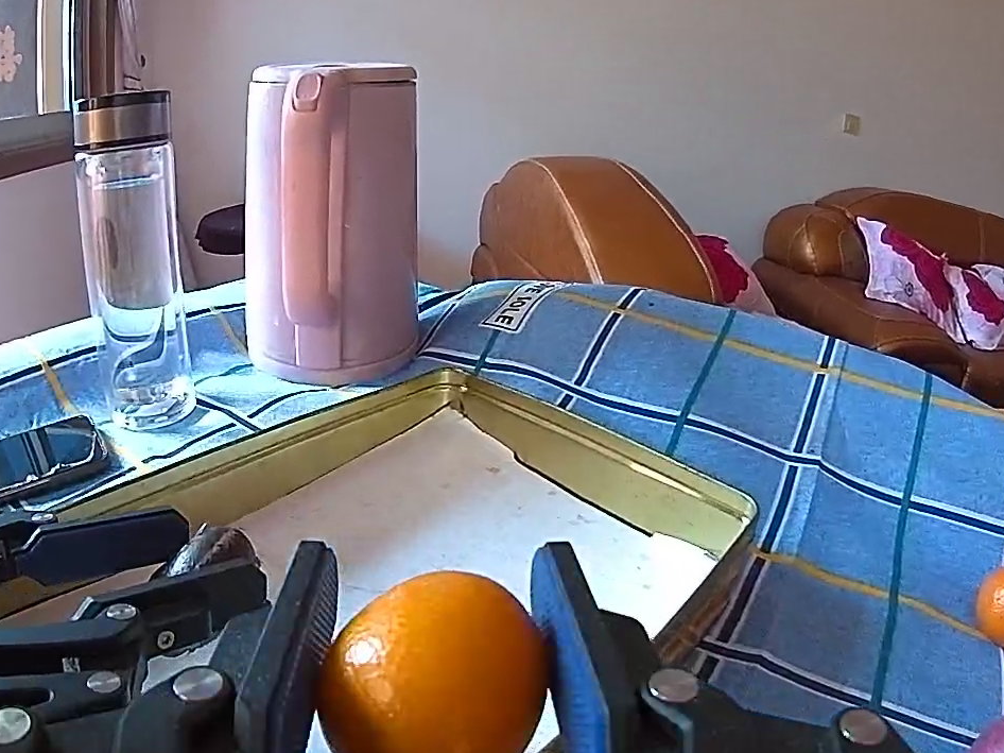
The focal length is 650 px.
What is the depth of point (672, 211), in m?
1.337
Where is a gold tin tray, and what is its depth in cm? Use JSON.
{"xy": [612, 473], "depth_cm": 31.5}
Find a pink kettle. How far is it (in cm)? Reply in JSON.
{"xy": [329, 141], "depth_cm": 36.0}
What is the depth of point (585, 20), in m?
2.158
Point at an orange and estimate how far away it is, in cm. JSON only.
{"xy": [430, 698], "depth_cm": 8.5}
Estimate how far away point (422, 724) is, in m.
0.083
